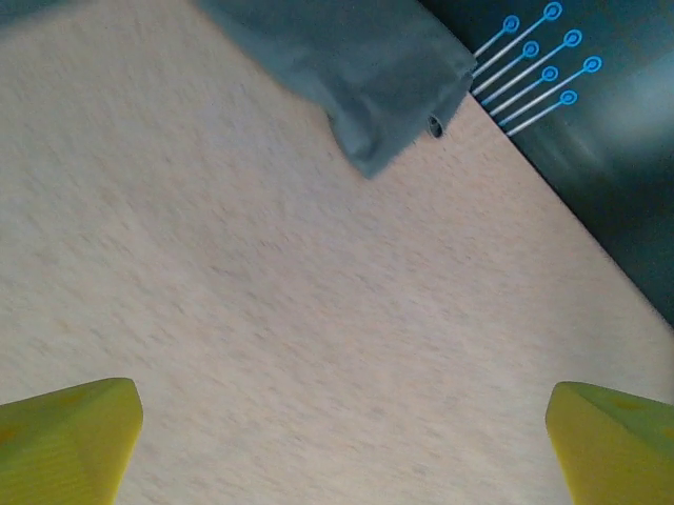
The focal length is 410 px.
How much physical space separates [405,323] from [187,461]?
8.30 inches

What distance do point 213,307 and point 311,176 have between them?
148 millimetres

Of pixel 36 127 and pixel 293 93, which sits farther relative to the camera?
pixel 293 93

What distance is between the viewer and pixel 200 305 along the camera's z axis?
0.967 ft

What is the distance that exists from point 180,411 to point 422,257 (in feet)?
0.849

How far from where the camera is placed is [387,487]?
328 millimetres

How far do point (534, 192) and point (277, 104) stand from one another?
1.198 ft

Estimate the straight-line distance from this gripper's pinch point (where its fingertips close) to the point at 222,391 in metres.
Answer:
0.220

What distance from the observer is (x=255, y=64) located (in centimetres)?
37.5

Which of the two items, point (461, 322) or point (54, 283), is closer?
point (54, 283)

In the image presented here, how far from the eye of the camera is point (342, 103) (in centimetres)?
37.6

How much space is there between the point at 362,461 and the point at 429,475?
69mm

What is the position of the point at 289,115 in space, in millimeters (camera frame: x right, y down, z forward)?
(-44, -127, 378)

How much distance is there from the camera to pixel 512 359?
0.439 m

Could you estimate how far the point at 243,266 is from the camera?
1.045 ft

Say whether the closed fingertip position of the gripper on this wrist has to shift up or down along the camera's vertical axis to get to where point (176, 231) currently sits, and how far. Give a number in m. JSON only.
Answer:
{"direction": "up", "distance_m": 0.049}

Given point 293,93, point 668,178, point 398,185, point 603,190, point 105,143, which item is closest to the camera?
point 105,143

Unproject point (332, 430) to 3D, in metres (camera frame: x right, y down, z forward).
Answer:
(-0.004, 0.140, 0.318)

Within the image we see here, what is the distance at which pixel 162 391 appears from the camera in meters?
0.268

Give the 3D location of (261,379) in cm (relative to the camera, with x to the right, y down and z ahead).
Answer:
(-5.6, 9.4, 30.2)

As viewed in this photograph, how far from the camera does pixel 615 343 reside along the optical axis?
1.789 feet

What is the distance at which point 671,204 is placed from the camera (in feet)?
1.652

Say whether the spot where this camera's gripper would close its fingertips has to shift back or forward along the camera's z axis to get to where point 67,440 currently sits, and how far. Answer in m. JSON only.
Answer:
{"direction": "back", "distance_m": 0.022}

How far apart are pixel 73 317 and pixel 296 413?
16.6cm

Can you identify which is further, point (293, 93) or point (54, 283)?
point (293, 93)

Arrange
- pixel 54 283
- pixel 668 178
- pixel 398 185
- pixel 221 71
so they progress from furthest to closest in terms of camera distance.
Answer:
pixel 668 178, pixel 398 185, pixel 221 71, pixel 54 283

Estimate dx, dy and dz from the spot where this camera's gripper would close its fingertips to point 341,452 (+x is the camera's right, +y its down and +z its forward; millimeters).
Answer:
(2, 122, 224)
